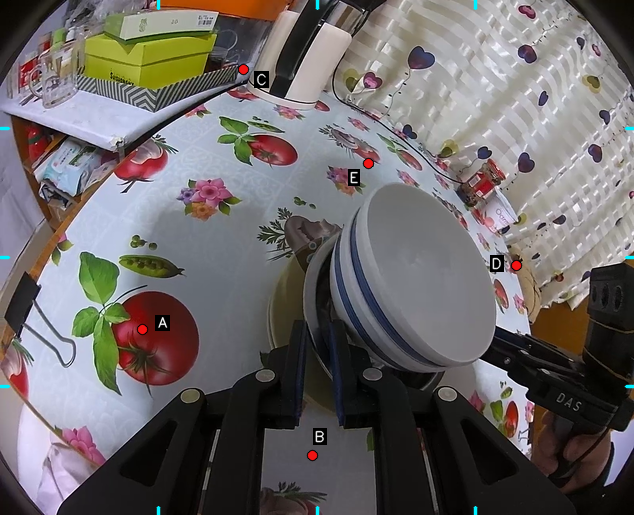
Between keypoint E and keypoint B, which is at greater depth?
keypoint E
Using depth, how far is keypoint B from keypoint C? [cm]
65.1
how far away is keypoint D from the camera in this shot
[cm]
63.6
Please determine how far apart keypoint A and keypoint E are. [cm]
37.6
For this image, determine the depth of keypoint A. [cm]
13.3
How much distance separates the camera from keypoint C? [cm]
39.7
